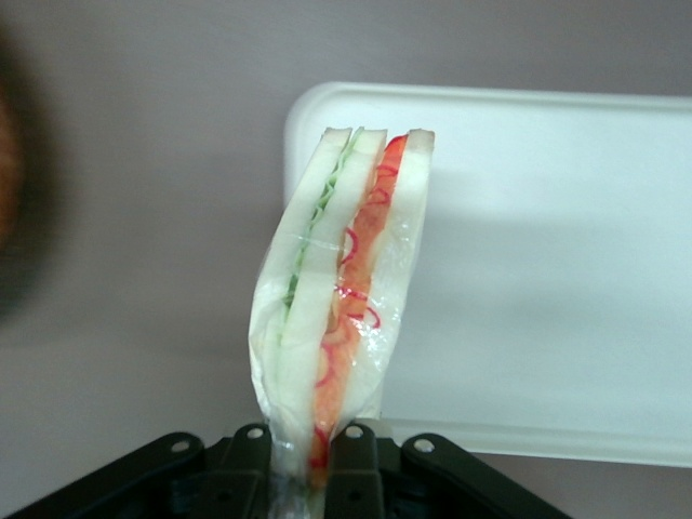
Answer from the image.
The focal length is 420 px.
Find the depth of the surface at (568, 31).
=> 0.253 meters
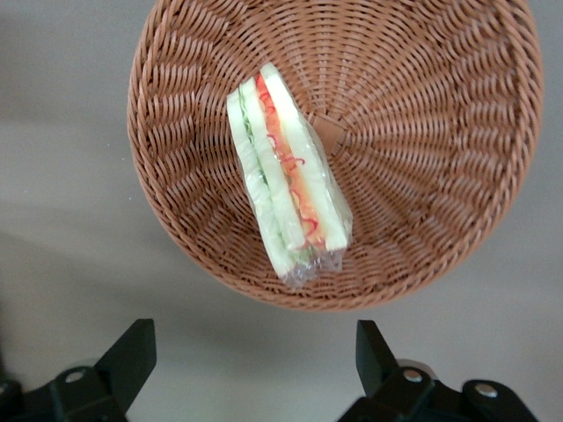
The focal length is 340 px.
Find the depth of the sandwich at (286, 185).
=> 0.216 meters
